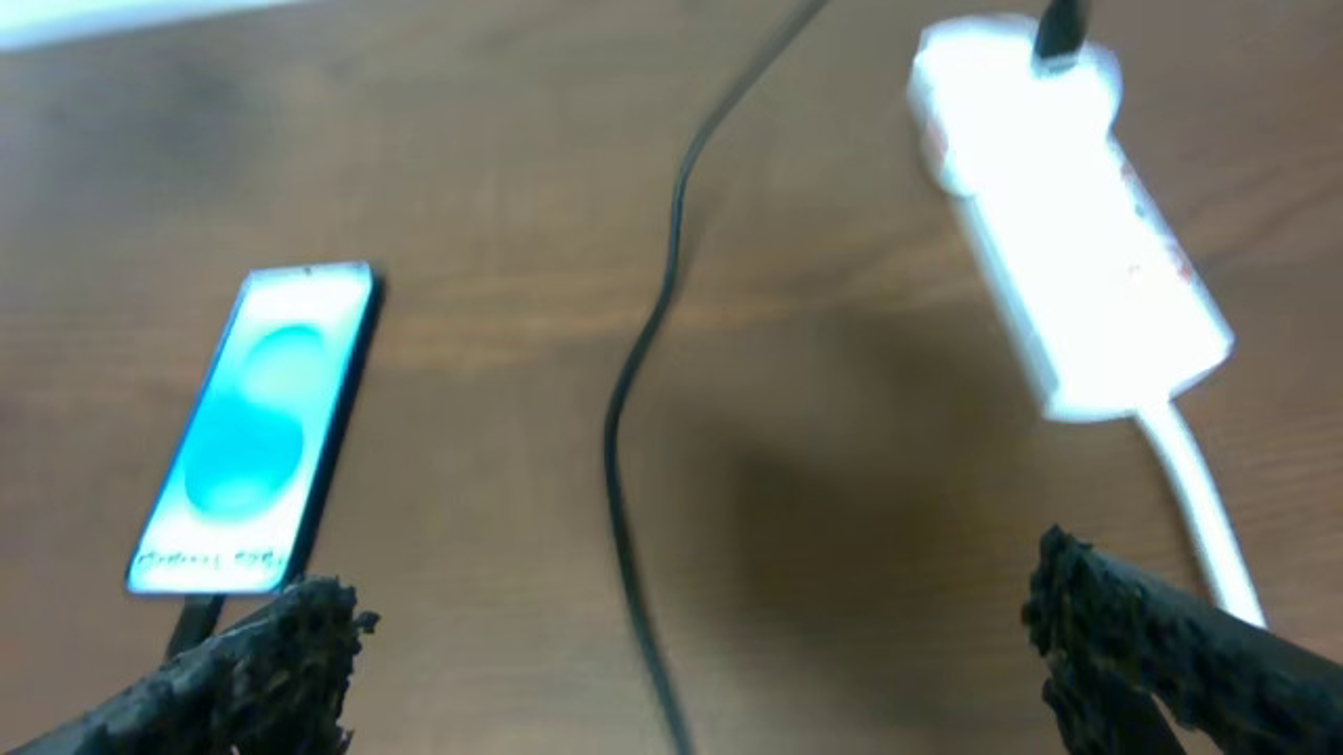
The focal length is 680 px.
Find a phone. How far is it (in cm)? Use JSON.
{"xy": [231, 527], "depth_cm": 27.8}
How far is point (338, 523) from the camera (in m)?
0.281
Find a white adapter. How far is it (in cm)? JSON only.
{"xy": [1117, 326], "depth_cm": 25.7}
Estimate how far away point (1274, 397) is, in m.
0.262
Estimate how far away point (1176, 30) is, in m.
0.375
